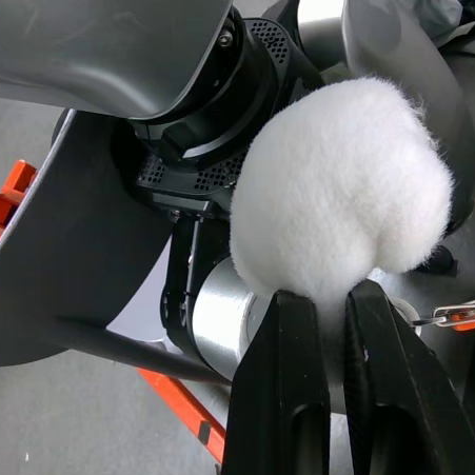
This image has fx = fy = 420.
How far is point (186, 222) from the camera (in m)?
0.26
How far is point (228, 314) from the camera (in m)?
0.23
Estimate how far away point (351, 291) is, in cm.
8.0
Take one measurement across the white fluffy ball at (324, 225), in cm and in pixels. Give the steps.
Real size ≈ 4.1 cm
Opposite edges: (239, 178), (405, 271)
Apparent size = √((405 − 239)² + (271 − 178)²) = 190 px
